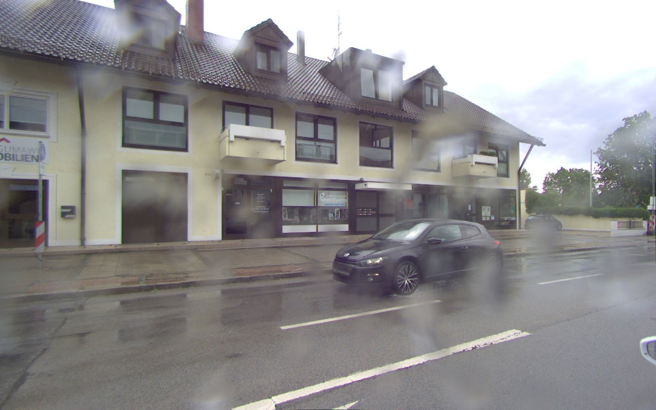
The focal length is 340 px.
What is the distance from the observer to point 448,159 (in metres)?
20.2

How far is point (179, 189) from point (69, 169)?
3.42 m

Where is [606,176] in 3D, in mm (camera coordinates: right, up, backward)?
(27678, 2940, -33709)

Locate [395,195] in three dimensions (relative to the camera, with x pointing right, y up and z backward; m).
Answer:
(3.51, 0.61, -18.25)

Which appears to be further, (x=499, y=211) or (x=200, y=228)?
(x=499, y=211)

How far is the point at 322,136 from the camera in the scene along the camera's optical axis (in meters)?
16.3

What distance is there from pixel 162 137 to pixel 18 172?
4.36 m

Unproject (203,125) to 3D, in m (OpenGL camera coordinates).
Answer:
(-5.09, 3.13, -13.43)

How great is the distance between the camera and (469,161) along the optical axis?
19.1m

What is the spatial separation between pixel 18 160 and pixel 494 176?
23846 millimetres

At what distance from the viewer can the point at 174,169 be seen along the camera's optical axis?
12963 millimetres

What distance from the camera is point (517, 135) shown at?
2197cm

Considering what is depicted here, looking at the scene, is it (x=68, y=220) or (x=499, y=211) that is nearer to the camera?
(x=68, y=220)

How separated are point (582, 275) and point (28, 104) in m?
17.1

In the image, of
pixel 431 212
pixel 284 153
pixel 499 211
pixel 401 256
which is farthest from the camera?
pixel 431 212

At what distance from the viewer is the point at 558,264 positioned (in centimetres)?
966

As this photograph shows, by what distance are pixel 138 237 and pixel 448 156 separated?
16.7 meters

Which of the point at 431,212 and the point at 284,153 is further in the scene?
the point at 431,212

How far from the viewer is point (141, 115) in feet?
41.2

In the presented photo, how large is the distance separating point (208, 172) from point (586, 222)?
32.6 m

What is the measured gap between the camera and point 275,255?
35.3 ft

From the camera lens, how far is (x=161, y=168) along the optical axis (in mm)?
12726

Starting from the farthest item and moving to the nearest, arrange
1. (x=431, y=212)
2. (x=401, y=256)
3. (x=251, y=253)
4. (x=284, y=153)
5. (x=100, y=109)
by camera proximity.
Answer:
(x=431, y=212) → (x=284, y=153) → (x=100, y=109) → (x=251, y=253) → (x=401, y=256)
